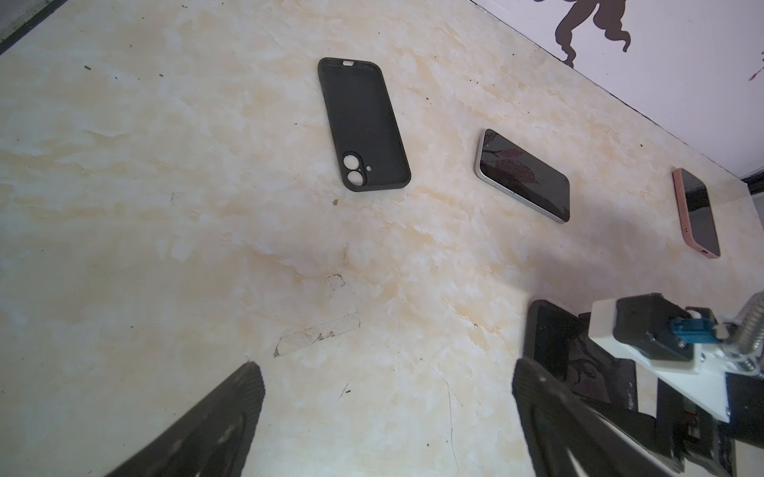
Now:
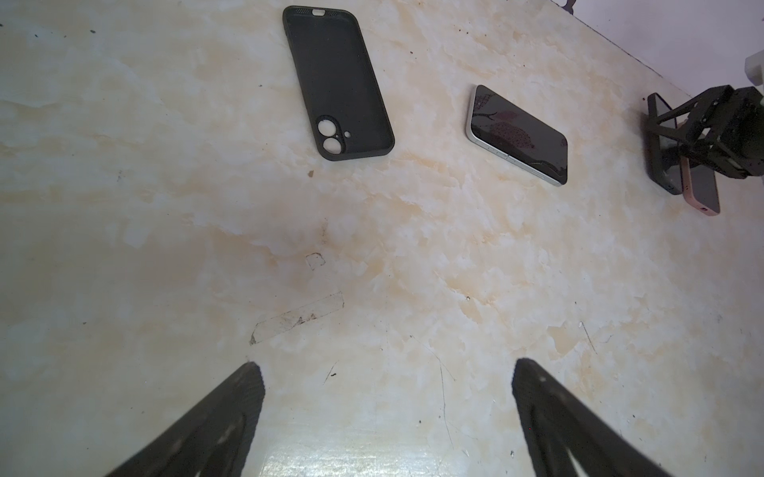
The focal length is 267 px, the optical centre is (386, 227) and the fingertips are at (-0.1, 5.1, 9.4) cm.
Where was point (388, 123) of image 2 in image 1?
[406, 160]
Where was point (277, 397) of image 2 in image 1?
[296, 409]
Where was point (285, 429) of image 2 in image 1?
[301, 441]
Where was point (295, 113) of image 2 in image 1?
[324, 148]
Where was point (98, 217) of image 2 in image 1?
[151, 232]
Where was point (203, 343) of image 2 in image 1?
[232, 352]
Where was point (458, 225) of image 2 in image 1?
[467, 255]
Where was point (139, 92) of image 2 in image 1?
[194, 126]
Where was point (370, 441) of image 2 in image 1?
[380, 460]
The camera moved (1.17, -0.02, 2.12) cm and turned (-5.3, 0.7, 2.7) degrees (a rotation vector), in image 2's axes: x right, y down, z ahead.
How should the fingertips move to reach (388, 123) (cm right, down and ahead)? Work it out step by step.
In image 1: (406, 160)
Lens distortion: small
Without the rotation = (406, 160) rotated by (5.3, -0.7, -2.7) degrees = (399, 132)
Shift in x = 399 - 388 = 11 px
Pixels from centre = 399 - 386 = 13 px
Depth = (focal length × move right - pixels from centre × move ahead) / shift = (267 × 1.17 - 13 × 2.12) / 11 = (312.39 - 27.56) / 11 = 284.83 / 11 = 25.9 cm
Right of the camera ≈ 0.2 cm
Down from the camera ≈ -9.4 cm
From the fingertips = (right, down, depth) - fingertips = (0.2, -9.4, 25.9) - (-0.1, 5.1, 9.4) = (0.3, -14.5, 16.5) cm
Would the fingertips close on that exact spot? no
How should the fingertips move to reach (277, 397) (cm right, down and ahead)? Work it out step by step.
In image 1: (296, 409)
Lens distortion: small
Without the rotation = (296, 409) rotated by (5.3, -0.7, -2.7) degrees = (305, 379)
Shift in x = 305 - 277 = 28 px
Pixels from centre = 305 - 386 = -81 px
Depth = (focal length × move right - pixels from centre × move ahead) / shift = (267 × 1.17 - (-81) × 2.12) / 28 = (312.39 - (-171.72)) / 28 = 484.11 / 28 = 17.3 cm
Right of the camera ≈ -7.1 cm
Down from the camera ≈ 10.3 cm
From the fingertips = (right, down, depth) - fingertips = (-7.1, 10.3, 17.3) - (-0.1, 5.1, 9.4) = (-7.0, 5.2, 7.9) cm
Would the fingertips close on that exact spot? no
